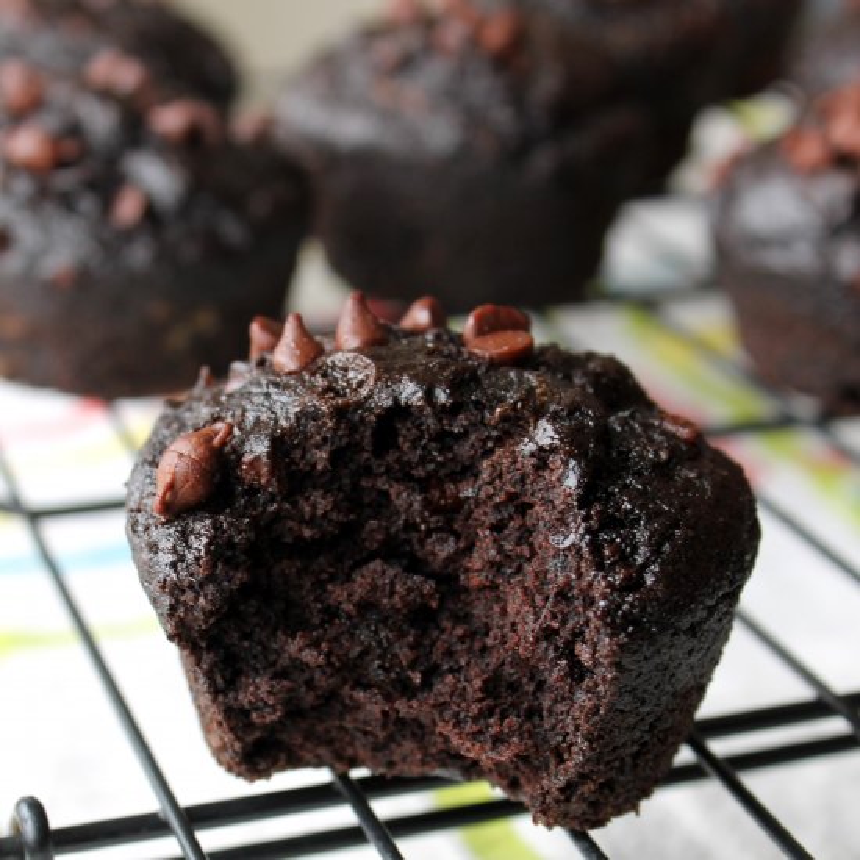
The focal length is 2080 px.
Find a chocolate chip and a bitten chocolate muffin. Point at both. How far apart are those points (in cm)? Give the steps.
Chocolate chip: pixel (189, 469), depth: about 19.8 cm
Bitten chocolate muffin: pixel (443, 557), depth: about 20.8 cm
Gap across the image: about 2.6 cm
Depth gap = 20.8 - 19.8 = 1.0 cm
Distance = sqrt(gap across the image^2 + depth gap^2) = sqrt(2.6^2 + 1.0^2) = 2.8 cm
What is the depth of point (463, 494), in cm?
20.6
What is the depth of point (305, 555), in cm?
20.6
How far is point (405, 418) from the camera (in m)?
0.20
